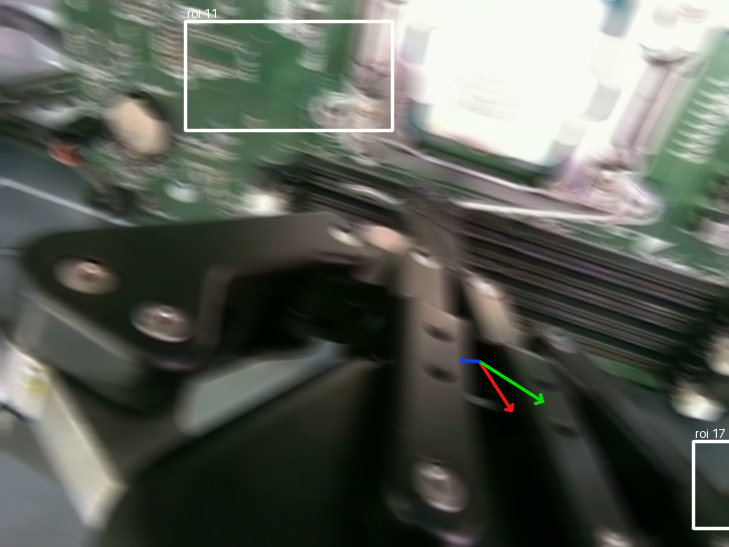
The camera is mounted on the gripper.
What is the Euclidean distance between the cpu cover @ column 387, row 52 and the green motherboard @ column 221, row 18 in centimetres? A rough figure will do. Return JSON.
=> {"value_cm": 5}
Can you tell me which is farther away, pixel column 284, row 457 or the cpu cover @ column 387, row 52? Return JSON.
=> {"value": "cpu cover @ column 387, row 52"}
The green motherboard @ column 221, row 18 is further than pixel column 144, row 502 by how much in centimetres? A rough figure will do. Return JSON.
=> {"value_cm": 10}
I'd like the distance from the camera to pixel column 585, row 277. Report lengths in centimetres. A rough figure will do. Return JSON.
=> {"value_cm": 17}
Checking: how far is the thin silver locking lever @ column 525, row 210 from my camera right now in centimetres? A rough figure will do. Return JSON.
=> {"value_cm": 16}
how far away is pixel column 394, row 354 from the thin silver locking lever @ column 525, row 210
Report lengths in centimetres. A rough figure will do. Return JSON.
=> {"value_cm": 9}
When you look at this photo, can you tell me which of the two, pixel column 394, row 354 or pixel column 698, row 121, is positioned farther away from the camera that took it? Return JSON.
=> {"value": "pixel column 698, row 121"}
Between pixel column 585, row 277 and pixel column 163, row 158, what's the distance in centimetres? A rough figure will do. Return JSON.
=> {"value_cm": 15}
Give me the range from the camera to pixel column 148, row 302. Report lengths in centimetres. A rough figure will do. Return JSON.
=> {"value_cm": 7}
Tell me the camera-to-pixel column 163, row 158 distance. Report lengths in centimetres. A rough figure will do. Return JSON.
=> {"value_cm": 19}
